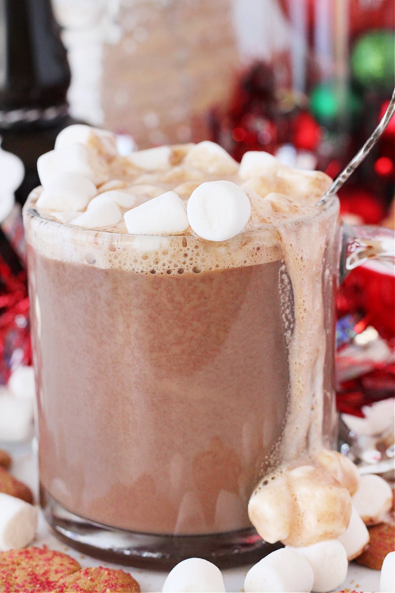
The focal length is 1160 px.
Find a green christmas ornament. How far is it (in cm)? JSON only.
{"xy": [333, 104], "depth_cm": 73.1}
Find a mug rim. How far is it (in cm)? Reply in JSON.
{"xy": [124, 236], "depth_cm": 30.7}
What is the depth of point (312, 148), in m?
0.713
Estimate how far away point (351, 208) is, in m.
0.667
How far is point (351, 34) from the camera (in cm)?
70.4
